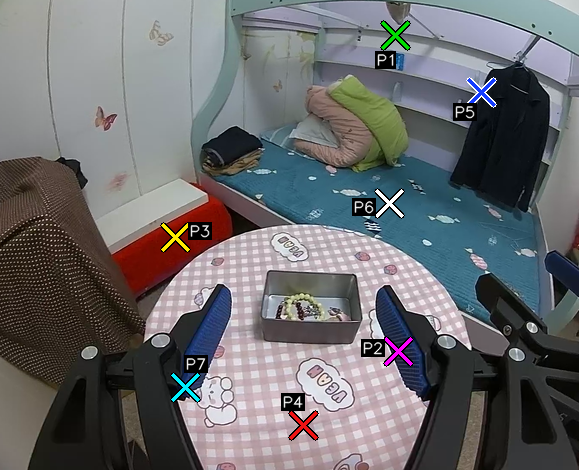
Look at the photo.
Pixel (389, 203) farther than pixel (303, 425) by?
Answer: 95.3 cm
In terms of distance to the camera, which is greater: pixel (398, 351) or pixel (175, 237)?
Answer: Pixel (175, 237)
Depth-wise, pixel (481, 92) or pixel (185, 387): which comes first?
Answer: Pixel (185, 387)
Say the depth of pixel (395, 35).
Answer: 134.8 cm
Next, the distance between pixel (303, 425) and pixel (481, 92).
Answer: 168.2 cm
